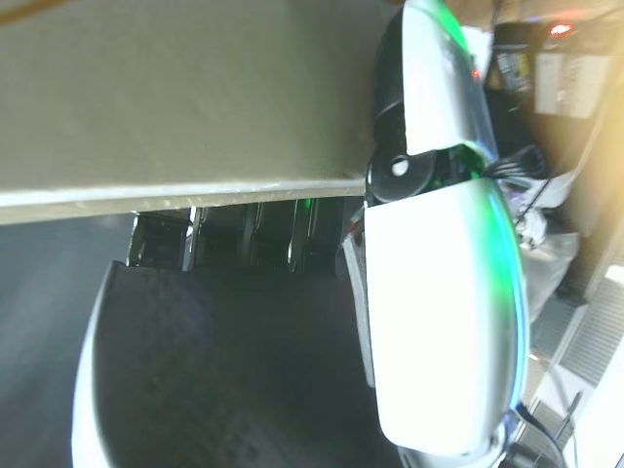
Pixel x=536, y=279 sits 129.8 centimeters from the camera.
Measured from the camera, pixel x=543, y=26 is 49.4 centimeters away.
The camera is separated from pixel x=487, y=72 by 62.8 centimeters.
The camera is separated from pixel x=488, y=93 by 68.7 centimeters.
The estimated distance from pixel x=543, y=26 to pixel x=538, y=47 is 3.0 centimeters.
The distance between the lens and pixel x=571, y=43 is 47.5 centimeters.
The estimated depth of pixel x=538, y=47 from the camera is 50.3 centimeters.
